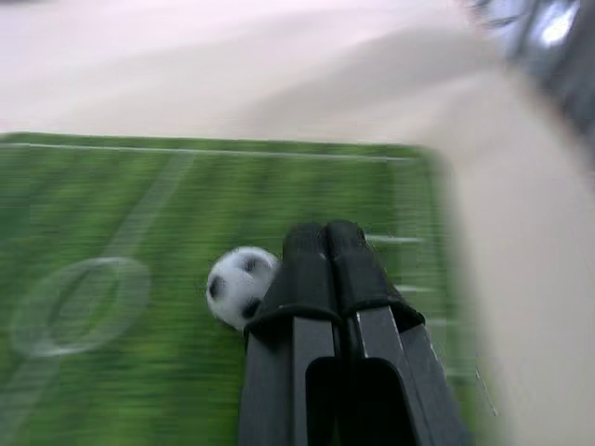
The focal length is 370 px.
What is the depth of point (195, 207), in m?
0.155
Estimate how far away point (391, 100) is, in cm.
21.4
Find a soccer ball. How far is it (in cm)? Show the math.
Position in the image: (240, 278)
Endpoints: (219, 319), (255, 247)
Size in pixels = √((255 − 219)² + (319 − 247)²) = 80 px
Physical size ≈ 2.2 cm
Depth = focal length × physical size / size in pixels = 370 × 2.2 / 80 = 10.2 cm
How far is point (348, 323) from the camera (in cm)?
6.4
